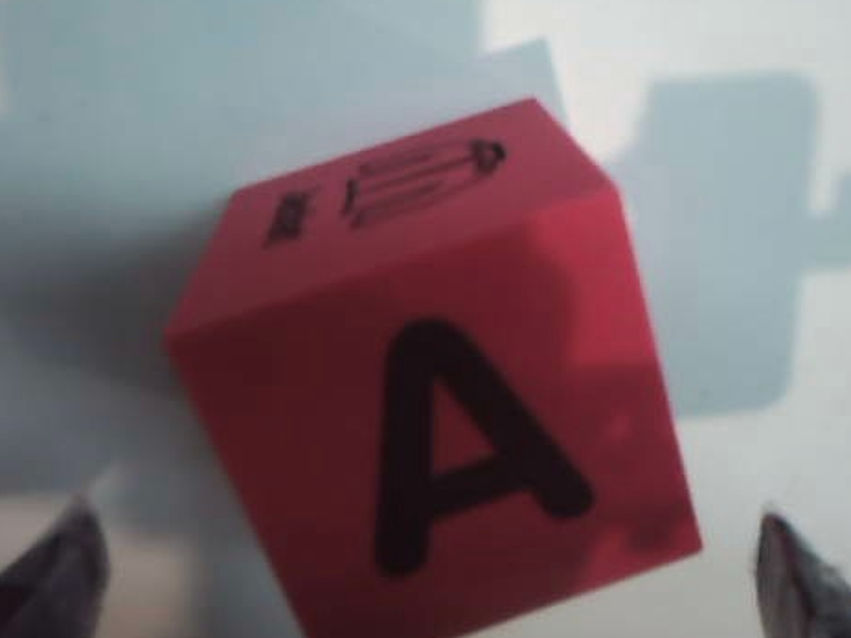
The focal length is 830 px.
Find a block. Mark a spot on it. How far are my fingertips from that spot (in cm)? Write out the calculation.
Where the fingertips would meet: pixel (424, 532), depth: about 9.6 cm
Block: pixel (412, 348), depth: about 9.1 cm
Forward = object depth - fingertip depth = 9.1 - 9.6 = -0.5 cm
Right of the fingertips: about -0.1 cm
Down from the fingertips: about -2.2 cm
Total distance = sqrt(forward^2 + right^2 + down^2) = sqrt((-0.5)^2 + (-0.1)^2 + (-2.2)^2) = 2.3 cm
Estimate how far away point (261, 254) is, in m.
0.10
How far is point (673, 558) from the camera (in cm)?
10.6
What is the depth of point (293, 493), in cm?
9.4
